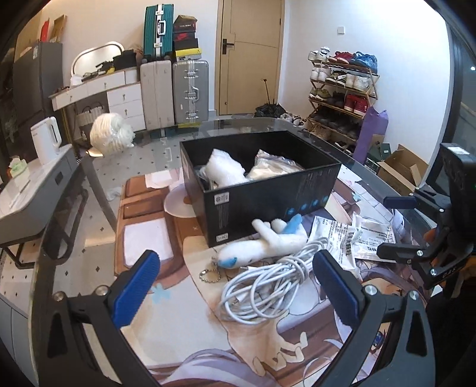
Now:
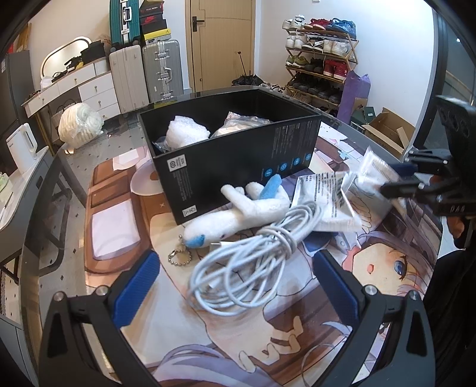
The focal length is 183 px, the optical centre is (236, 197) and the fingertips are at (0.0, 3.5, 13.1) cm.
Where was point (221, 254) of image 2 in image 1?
[248, 276]
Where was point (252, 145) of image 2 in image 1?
[282, 188]
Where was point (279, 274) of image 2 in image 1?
[292, 296]
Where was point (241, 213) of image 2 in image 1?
[267, 243]
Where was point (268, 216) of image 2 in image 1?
[289, 248]
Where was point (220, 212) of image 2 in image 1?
[249, 241]
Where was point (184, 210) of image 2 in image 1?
[217, 236]
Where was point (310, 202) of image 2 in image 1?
[322, 238]
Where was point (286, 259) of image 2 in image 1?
[299, 284]
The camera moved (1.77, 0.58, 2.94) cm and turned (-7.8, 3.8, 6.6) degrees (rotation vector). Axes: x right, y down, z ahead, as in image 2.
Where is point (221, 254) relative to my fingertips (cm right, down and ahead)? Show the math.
Same point in image 1: (248, 276)
Lens distortion: too large to triangulate
Depth ≈ 11.1 cm
Right of the camera ≈ -1.0 cm
Down from the camera ≈ 3.6 cm
Offset = (right, down, depth) − fingertips = (-1.0, 3.6, 11.1) − (0.0, 3.5, 13.1) = (-1.0, 0.1, -2.0) cm
Between the fingers? yes
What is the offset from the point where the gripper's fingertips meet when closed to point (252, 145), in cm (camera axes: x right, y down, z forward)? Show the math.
Same point in image 1: (282, 188)
Lens distortion: small
With the camera's turn undone = (282, 188) rotated by (7.8, -3.8, -6.6) degrees = (267, 158)
Disparity in x = 267 − 252 = 15 px
Pixels from centre = 267 − 236 = 31 px
Depth = (focal length × move right − pixels from centre × move ahead) ÷ disparity = (183 × 1.77 − 31 × 2.94) ÷ 15 = (323.91 − 91.14) ÷ 15 = 232.77 ÷ 15 = 15.5 cm
Right of the camera ≈ 1.4 cm
Down from the camera ≈ -4.6 cm
Offset = (right, down, depth) − fingertips = (1.4, -4.6, 15.5) − (0.0, 3.5, 13.1) = (1.4, -8.1, 2.4) cm
Between the fingers? no
